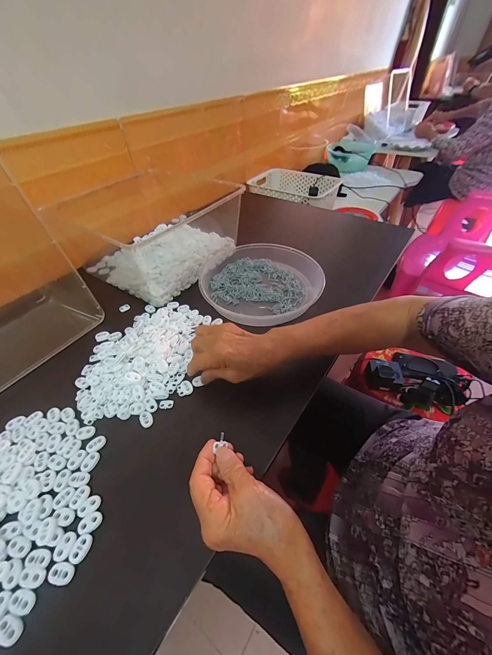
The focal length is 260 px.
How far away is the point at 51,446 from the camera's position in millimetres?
319

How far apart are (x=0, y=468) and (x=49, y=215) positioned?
46.3 cm

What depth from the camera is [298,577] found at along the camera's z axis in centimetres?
20.7

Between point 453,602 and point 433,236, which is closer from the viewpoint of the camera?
point 453,602

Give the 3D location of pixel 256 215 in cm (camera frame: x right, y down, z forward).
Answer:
(3.3, -37.0, 85.3)

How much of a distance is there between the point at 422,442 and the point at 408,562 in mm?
146

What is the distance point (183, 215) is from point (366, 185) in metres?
0.91

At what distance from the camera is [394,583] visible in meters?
0.25

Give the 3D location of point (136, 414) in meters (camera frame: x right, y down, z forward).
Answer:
(-0.145, 0.115, 0.343)

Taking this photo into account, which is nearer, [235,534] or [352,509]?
[235,534]

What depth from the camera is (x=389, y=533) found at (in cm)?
27.4

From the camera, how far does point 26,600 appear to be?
227mm

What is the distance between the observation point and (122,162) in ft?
2.00

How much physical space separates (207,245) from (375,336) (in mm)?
390

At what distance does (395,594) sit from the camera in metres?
0.25

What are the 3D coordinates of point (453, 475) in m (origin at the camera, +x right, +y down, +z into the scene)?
(0.193, 0.137, 0.240)

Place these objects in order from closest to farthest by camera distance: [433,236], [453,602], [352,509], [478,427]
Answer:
[453,602]
[478,427]
[352,509]
[433,236]

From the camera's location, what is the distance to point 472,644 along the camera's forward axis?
0.18 metres

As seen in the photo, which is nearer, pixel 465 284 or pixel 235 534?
pixel 235 534

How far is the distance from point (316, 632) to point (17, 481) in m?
0.33

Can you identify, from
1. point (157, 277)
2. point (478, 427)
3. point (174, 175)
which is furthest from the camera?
point (174, 175)

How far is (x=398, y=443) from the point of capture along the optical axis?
0.37m

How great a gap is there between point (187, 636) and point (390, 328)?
38.16 inches
